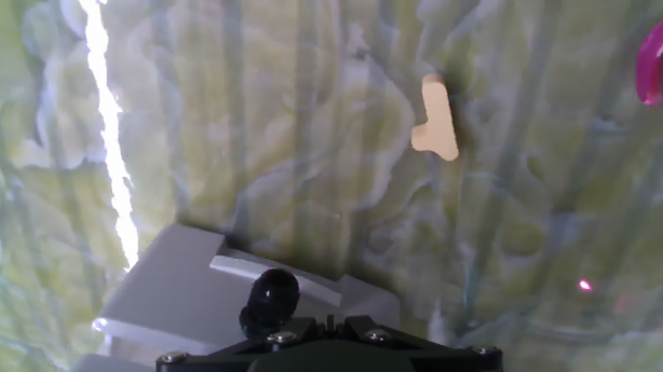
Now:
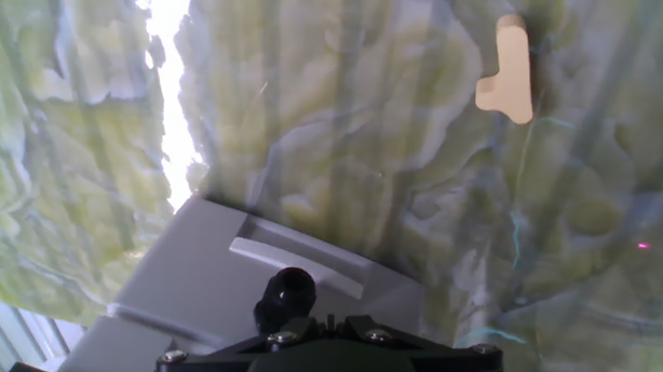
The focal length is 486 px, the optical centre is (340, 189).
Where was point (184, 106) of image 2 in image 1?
[156, 165]
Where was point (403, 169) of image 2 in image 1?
[357, 208]
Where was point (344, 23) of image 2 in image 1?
[298, 86]
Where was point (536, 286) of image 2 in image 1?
[484, 308]
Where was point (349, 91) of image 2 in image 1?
[306, 142]
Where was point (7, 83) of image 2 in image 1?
out of view
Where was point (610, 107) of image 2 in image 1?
[521, 143]
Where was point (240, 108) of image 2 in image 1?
[209, 164]
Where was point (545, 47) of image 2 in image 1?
[463, 99]
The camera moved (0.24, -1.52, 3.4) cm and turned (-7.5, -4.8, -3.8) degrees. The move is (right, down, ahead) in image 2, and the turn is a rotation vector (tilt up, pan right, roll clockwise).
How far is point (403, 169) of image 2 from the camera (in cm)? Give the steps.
In image 1: (357, 208)
Lens distortion: small
With the camera's turn undone = (357, 208) rotated by (7.5, 4.8, 3.8) degrees = (399, 147)
Disparity in y = 147 - 169 = -22 px
Pixels from centre = 147 - 189 = -42 px
Depth = (focal length * move down - pixels from centre * move ahead) / disparity = (486 * (-1.52) - (-42) * 3.4) / (-22) = (-738.72 - (-142.8)) / (-22) = -595.92 / (-22) = 27.1 cm
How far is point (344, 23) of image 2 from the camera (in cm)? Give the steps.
In image 1: (298, 86)
Lens distortion: small
With the camera's turn undone = (298, 86) rotated by (7.5, 4.8, 3.8) degrees = (347, 16)
Disparity in y = 16 - 23 = -7 px, too small to triangulate
Depth by eye: about 23.1 cm
